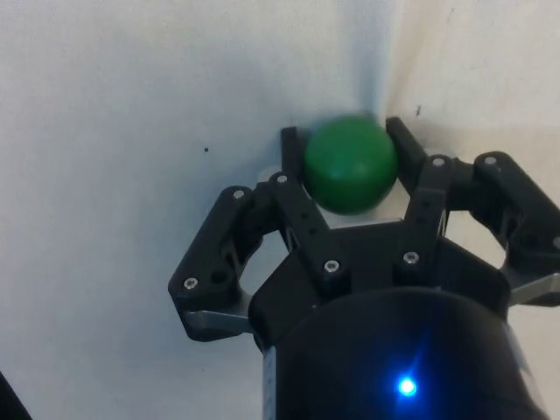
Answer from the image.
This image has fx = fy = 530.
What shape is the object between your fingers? Round, like a ball
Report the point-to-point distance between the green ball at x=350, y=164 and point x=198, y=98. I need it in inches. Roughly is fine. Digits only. 3
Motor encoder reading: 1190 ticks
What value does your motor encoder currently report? 1190 ticks
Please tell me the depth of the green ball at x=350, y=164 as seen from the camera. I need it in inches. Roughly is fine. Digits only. 9
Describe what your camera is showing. A black two-fingered gripper with a lit blue light has a round green object between its fingers, above a pale, whitish surface.
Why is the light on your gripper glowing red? The light on the gripper is glowing blue, not red.
